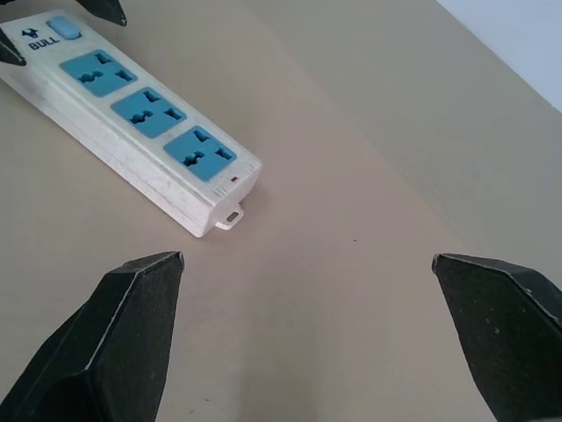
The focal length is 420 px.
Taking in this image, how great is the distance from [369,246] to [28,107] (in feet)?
0.811

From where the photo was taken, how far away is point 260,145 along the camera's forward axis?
313 mm

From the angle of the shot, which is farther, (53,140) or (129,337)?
(53,140)

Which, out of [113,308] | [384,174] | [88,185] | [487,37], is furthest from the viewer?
[487,37]

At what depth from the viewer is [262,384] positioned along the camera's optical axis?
22.6 centimetres

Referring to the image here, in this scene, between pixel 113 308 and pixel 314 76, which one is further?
pixel 314 76

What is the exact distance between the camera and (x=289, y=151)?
322 millimetres

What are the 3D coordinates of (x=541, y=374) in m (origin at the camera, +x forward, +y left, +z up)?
(0.066, -0.042, -0.026)

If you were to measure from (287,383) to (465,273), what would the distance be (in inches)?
6.71

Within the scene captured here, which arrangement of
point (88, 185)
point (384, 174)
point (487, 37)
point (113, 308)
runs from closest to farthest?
point (113, 308) < point (88, 185) < point (384, 174) < point (487, 37)

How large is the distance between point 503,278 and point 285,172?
0.789ft

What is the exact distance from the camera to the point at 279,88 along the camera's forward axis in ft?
1.171

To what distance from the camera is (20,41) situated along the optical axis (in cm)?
23.5

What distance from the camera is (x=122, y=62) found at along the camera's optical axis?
0.259 meters

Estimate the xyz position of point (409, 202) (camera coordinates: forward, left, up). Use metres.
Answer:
(0.342, -0.106, 0.007)

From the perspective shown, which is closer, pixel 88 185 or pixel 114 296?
pixel 114 296

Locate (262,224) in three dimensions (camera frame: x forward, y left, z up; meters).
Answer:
(0.278, 0.012, -0.009)

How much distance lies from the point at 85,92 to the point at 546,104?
56.2 centimetres

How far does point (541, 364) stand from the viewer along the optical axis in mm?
66

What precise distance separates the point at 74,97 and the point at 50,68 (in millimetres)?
22

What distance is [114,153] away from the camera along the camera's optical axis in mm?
240

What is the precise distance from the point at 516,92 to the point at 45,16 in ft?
1.705

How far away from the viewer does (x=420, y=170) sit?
0.369 m
